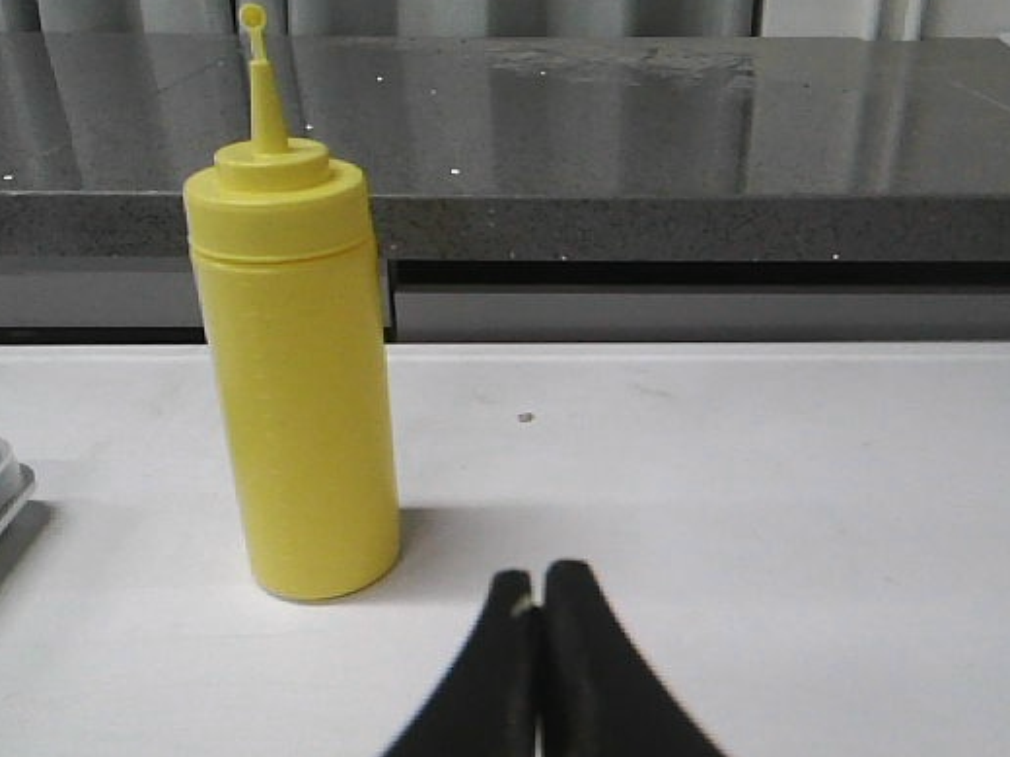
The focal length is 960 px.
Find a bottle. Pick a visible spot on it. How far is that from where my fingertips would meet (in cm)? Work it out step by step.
Where the fingertips would meet: pixel (565, 639), depth ≈ 11.7 cm
Bottle: pixel (281, 232), depth ≈ 31.0 cm
Forward = object depth - fingertip depth = 31.0 - 11.7 = 19.3 cm
Right of the fingertips ≈ -8.7 cm
Down from the fingertips ≈ -7.8 cm
Distance = √(forward² + right² + down²) = √(19.3² + (-8.7)² + (-7.8)²) = 22.6 cm
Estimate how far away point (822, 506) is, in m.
0.439
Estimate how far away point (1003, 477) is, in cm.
46.0
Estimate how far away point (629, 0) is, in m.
1.090
